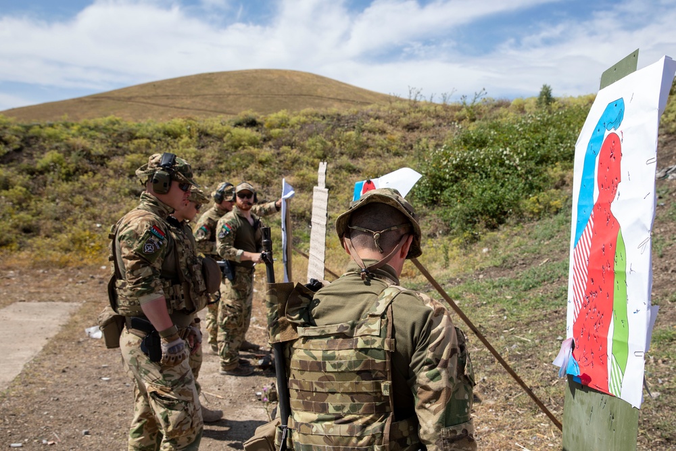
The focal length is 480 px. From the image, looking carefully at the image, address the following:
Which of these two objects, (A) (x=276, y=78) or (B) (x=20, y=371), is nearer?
(B) (x=20, y=371)

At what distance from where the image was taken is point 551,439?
139 inches

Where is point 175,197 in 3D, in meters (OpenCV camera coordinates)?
(-1.01, -0.18, 3.02)

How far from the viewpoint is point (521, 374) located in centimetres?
443

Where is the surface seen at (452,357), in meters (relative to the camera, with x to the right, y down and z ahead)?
(0.36, 0.42, 1.53)

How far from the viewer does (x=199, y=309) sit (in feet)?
10.3

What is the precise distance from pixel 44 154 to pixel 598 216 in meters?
16.3

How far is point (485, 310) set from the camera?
6.12 meters

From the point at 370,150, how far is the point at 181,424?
14342 millimetres

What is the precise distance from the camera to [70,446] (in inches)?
157

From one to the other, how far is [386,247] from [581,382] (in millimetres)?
1298

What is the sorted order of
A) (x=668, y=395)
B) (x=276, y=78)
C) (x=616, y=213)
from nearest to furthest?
(x=616, y=213)
(x=668, y=395)
(x=276, y=78)

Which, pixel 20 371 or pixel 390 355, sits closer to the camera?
pixel 390 355

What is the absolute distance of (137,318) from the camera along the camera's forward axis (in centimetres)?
291

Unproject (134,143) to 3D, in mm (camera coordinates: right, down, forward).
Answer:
(-6808, -2764, 16219)

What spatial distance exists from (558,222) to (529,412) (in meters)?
5.65

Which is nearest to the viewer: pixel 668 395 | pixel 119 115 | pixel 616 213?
pixel 616 213

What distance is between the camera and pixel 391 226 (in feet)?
5.79

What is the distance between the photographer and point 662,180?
796cm

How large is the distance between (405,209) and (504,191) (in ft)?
31.6

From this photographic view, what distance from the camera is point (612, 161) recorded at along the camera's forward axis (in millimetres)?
2170

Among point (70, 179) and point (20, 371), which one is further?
point (70, 179)

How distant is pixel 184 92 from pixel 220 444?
39143mm
